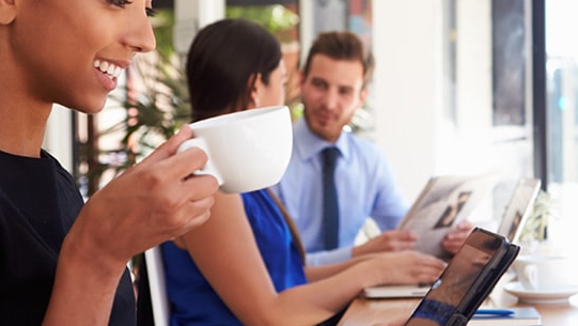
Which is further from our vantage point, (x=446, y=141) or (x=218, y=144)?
(x=446, y=141)

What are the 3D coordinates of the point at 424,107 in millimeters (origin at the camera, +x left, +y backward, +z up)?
(-598, -4640, 245)

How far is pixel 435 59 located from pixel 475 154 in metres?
0.46

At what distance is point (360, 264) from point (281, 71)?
2.07ft

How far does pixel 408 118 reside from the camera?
4.66 meters

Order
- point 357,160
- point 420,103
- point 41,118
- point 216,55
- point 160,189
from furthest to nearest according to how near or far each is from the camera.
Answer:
point 420,103 > point 357,160 > point 216,55 > point 41,118 > point 160,189

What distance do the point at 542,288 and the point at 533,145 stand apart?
2125mm

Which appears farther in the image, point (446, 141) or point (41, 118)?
point (446, 141)

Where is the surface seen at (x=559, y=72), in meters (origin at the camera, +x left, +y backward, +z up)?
(-1.00, -3.88, 0.34)

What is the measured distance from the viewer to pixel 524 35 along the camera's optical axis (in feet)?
14.0

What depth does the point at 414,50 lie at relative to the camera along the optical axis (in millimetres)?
4643

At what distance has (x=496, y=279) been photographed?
1.10 metres

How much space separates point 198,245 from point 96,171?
2542 millimetres

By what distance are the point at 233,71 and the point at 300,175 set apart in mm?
1182

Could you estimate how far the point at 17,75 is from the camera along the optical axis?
1.12 m

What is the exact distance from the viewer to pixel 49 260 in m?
1.10

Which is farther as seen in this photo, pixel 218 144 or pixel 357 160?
pixel 357 160

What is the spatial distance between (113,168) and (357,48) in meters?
1.45

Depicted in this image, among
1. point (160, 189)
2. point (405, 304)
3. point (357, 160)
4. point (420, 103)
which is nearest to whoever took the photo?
point (160, 189)

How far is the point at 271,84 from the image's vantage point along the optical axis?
104 inches

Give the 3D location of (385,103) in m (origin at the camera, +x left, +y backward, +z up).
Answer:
(-0.43, -4.67, 0.27)

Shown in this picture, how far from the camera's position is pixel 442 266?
2.29 m

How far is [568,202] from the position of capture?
12.1ft
